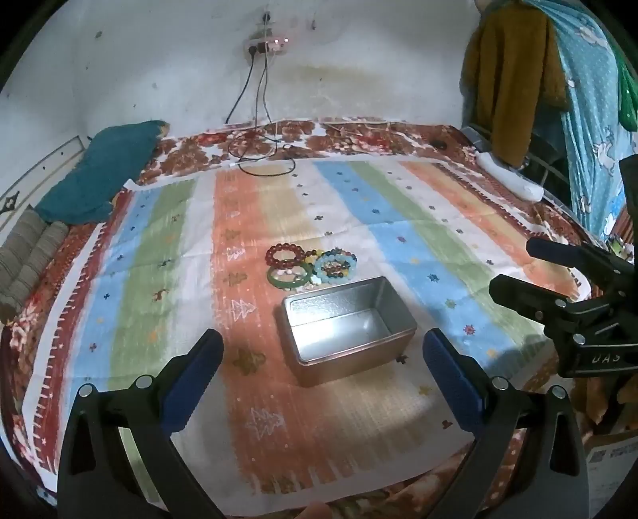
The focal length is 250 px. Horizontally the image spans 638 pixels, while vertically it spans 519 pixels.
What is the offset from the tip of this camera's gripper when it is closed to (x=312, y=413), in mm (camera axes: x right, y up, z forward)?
(-11, -133, 108)

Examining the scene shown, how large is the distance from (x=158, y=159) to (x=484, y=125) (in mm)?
1633

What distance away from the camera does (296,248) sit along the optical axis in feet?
1.492

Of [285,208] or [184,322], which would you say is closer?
[184,322]

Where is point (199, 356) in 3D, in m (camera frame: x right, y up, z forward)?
(-0.051, -0.038, 0.087)

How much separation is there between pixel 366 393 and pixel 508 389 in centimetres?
23.2

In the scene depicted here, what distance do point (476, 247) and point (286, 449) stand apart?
21.82 inches

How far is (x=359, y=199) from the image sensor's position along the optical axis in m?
0.606

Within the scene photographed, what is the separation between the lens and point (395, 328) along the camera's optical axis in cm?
30.6

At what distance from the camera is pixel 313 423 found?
0.228 m

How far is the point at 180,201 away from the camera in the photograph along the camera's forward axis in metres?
0.562

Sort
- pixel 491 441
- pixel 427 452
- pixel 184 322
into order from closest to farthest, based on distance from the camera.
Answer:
1. pixel 491 441
2. pixel 427 452
3. pixel 184 322

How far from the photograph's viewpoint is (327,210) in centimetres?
55.8

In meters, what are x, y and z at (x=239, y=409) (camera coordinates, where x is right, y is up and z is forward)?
(-0.094, -0.164, 0.230)

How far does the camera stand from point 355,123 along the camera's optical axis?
1021 mm

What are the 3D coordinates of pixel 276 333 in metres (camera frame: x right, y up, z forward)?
(-0.063, -0.094, 0.317)

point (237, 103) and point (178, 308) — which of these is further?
point (237, 103)

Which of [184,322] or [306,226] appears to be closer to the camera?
[184,322]

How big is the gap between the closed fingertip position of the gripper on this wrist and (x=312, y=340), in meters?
0.194

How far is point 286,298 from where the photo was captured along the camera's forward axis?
288 millimetres

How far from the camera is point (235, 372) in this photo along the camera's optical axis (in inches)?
10.40

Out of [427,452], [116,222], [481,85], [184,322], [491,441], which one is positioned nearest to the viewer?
[491,441]

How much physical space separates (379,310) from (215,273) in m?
0.272

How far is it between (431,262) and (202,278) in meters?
0.422

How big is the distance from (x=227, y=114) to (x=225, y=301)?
940 mm

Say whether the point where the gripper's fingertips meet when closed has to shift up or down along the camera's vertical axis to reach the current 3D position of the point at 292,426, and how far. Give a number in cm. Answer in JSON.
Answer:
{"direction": "down", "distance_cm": 14.2}

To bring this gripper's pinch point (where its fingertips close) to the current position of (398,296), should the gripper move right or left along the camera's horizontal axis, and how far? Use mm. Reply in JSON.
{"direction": "right", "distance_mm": 95}
